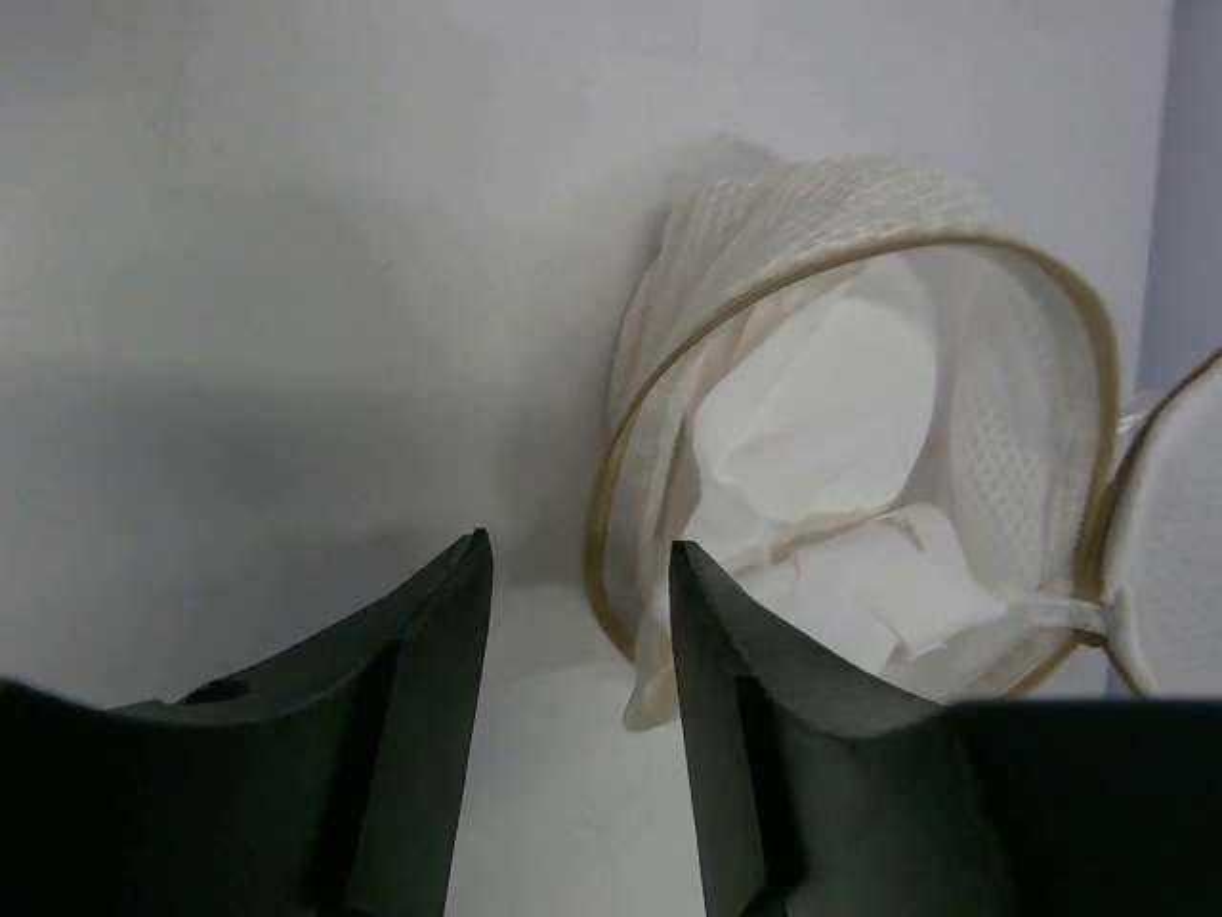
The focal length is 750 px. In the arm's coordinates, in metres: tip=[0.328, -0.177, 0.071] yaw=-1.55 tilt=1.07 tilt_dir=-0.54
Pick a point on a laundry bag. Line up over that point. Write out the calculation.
Laundry bag: at (863, 402)
Where the gripper would land: (428, 523)
Error right in the picture ≈ 0.090 m
Error up in the picture ≈ 0.032 m
Picture right, in the arm's axes = (cos(yaw), sin(yaw)) = (cos(-1.55), sin(-1.55)) = (0.021, -1.000)
Picture up, in the arm's axes = (-sin(yaw), cos(yaw)) = (1.000, 0.021)
Move = error right * picture right + error up * picture up = 0.090 * (0.021, -1.000) + 0.032 * (1.000, 0.021) = (0.034, -0.089) m
Target = tip + move = (0.328, -0.177) + (0.034, -0.089) = (0.362, -0.266) m
Length of the move = sqrt(0.034^2 + (-0.089)^2) = 0.095 m
Lined up before moving (within 0.02 m)? 0.095 >= 0.02, so no
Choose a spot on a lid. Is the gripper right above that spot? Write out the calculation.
Lid: at (1165, 516)
Where the gripper would land: (428, 523)
Error right in the picture ≈ 0.156 m
Error up in the picture ≈ 0.002 m
Picture right, in the arm's axes = (cos(yaw), sin(yaw)) = (cos(-1.55), sin(-1.55)) = (0.021, -1.000)
Picture up, in the arm's axes = (-sin(yaw), cos(yaw)) = (1.000, 0.021)
Move = error right * picture right + error up * picture up = 0.156 * (0.021, -1.000) + 0.002 * (1.000, 0.021) = (0.005, -0.156) m
Target = tip + move = (0.328, -0.177) + (0.005, -0.156) = (0.333, -0.333) m
Length of the move = sqrt(0.005^2 + (-0.156)^2) = 0.156 m
Lined up (within 0.02 m)? 0.156 >= 0.02, so no
